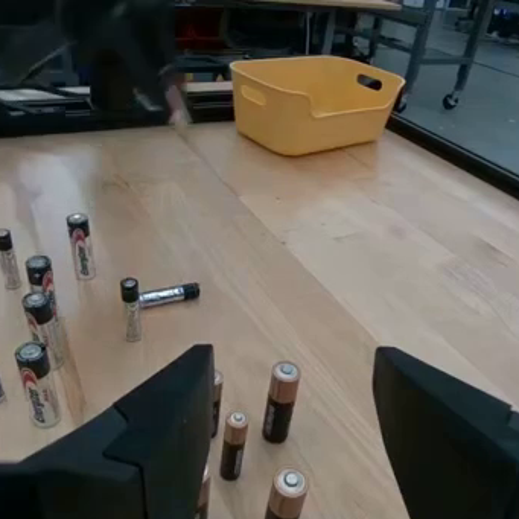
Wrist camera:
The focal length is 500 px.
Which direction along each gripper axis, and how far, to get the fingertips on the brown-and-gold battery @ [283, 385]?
right by 0.005 meters, down by 0.075 meters, forward by 0.106 meters
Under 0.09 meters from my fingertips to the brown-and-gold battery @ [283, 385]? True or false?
false
